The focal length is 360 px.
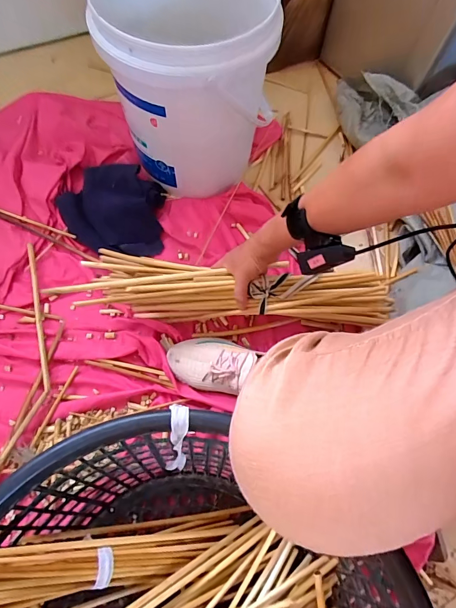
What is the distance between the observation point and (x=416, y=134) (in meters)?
0.28

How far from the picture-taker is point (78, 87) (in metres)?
0.93

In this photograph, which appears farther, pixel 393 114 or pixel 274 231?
pixel 393 114

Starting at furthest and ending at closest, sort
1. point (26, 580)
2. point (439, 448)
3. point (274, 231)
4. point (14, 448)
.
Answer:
point (14, 448) → point (274, 231) → point (26, 580) → point (439, 448)

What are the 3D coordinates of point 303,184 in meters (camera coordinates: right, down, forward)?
(0.166, -0.262, 0.784)

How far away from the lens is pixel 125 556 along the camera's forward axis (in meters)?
0.41

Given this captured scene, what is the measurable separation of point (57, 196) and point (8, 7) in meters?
0.50

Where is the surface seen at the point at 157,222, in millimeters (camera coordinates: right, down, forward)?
(-140, -161, 707)

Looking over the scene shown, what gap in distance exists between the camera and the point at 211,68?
0.49m

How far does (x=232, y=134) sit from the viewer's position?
639mm

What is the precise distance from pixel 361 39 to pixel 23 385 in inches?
41.00

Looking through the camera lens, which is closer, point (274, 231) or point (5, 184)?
point (274, 231)

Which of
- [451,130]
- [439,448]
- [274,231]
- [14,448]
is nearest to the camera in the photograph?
[439,448]

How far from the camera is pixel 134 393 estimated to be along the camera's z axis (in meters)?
0.60

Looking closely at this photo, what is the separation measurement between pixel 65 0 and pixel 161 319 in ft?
2.74

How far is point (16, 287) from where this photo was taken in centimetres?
66.9

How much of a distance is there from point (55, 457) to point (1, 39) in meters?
1.02

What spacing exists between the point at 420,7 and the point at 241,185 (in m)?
0.50

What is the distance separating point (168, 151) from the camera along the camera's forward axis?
2.127ft

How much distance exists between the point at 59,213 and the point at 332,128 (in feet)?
2.09

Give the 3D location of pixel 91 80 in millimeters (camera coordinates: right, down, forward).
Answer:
(-345, -566, 906)

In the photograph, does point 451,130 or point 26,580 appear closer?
point 451,130

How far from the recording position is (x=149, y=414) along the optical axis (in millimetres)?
397
